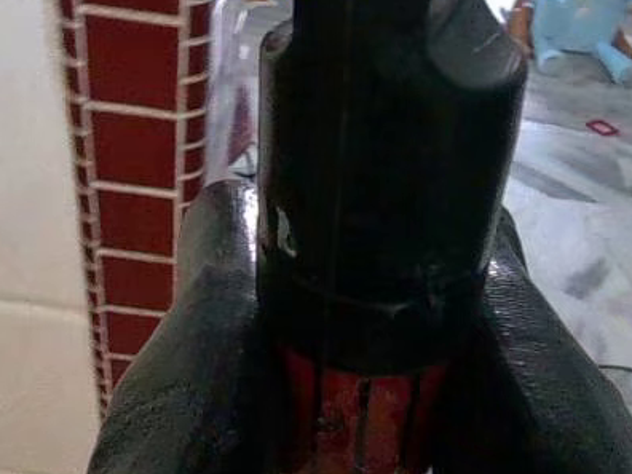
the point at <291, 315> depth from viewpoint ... 6 cm
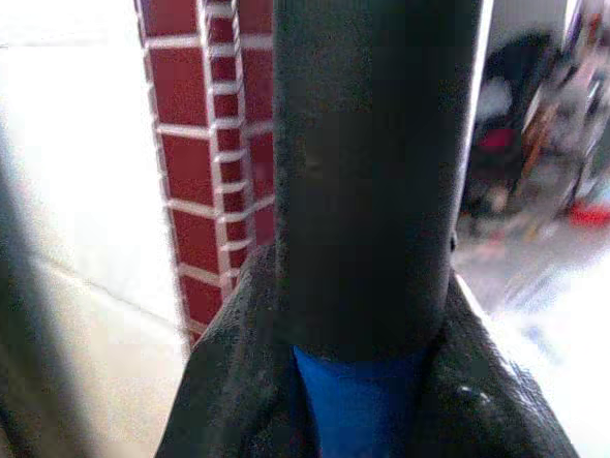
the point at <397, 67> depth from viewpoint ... 6 cm
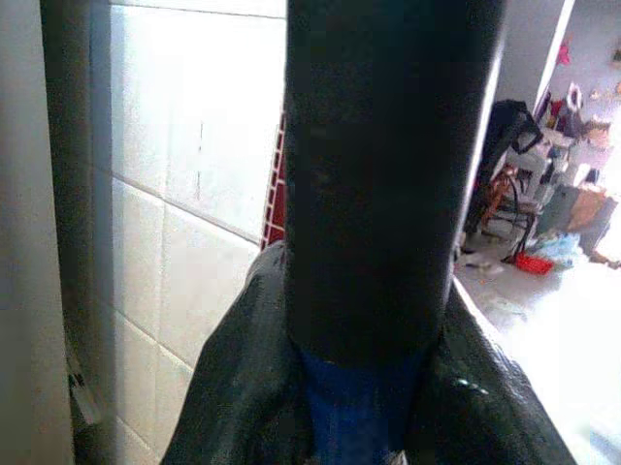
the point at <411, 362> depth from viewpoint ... 6 cm
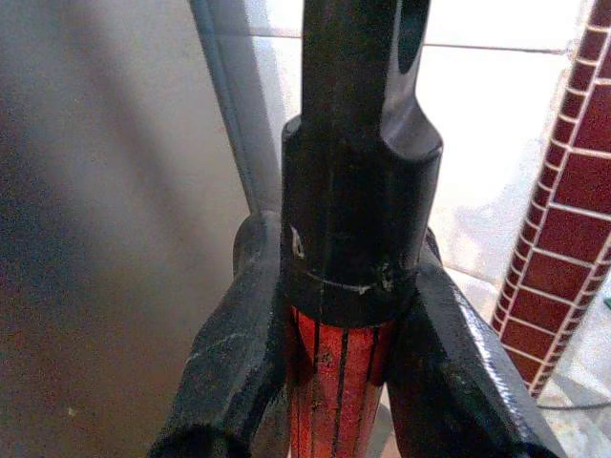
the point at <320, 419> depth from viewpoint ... 8 cm
